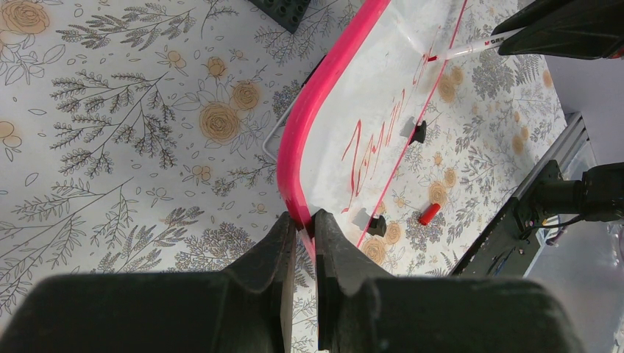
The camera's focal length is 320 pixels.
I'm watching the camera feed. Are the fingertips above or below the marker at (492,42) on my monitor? below
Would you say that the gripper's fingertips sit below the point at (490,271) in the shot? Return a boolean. false
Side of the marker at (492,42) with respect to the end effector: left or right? right
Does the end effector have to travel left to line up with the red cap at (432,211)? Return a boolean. false
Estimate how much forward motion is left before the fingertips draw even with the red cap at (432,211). approximately 171 millimetres
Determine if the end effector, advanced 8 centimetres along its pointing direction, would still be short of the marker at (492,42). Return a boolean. true
